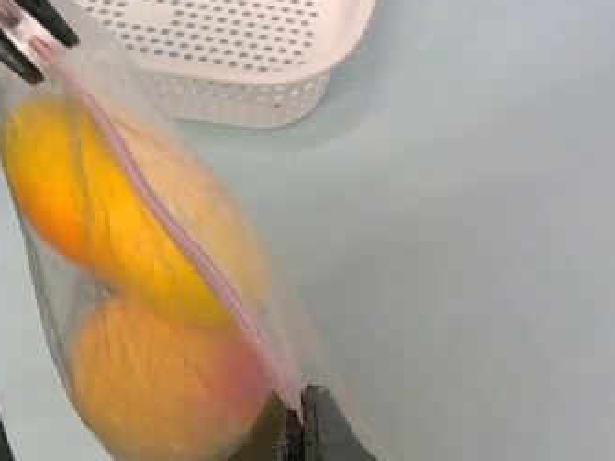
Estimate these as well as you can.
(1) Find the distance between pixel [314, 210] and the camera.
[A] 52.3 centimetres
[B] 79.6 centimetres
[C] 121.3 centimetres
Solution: A
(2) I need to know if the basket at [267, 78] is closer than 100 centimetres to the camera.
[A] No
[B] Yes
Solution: B
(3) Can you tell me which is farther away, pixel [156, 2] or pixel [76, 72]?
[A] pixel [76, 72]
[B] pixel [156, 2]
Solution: B
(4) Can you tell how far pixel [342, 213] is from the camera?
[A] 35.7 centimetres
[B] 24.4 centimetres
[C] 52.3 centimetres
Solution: C
